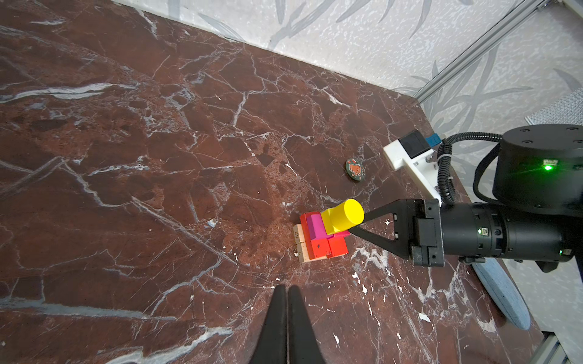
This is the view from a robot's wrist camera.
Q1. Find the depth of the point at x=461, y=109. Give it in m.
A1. Approximately 0.679 meters.

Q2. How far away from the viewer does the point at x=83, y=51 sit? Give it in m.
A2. The depth is 0.278 meters.

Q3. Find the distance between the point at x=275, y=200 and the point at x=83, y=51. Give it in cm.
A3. 32.6 centimeters or so.

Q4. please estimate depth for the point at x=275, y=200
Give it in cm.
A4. 31.7 centimeters or so.

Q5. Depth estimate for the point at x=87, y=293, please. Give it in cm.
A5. 18.9 centimeters, roughly.

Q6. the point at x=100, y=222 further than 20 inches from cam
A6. no

